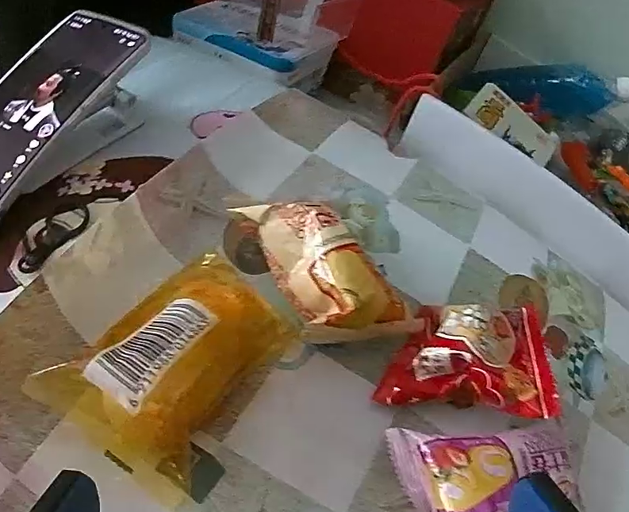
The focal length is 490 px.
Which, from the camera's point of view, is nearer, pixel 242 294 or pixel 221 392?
pixel 221 392

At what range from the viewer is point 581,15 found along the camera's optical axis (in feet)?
1.684

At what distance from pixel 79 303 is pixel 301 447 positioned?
11.9 cm

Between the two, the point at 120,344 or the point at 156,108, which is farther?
the point at 156,108

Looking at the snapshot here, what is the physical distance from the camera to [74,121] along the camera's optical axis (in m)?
0.245

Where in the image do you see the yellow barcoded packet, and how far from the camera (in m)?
(165,379), 0.157 m

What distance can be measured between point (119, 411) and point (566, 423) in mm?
247

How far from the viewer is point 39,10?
37.5 cm

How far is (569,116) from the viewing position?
532 mm

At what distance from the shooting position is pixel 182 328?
17.2 centimetres

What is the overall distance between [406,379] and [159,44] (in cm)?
36.4

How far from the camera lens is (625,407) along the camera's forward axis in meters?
0.275

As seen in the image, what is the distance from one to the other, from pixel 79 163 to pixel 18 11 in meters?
0.236

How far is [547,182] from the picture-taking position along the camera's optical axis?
14.30 inches

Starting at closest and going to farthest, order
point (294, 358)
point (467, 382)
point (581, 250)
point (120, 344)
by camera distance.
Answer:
point (120, 344) < point (467, 382) < point (294, 358) < point (581, 250)

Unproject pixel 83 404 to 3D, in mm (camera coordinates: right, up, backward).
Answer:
(-83, -51, -154)

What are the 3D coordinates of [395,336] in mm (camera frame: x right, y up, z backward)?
(43, -42, -255)

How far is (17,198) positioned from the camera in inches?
9.76
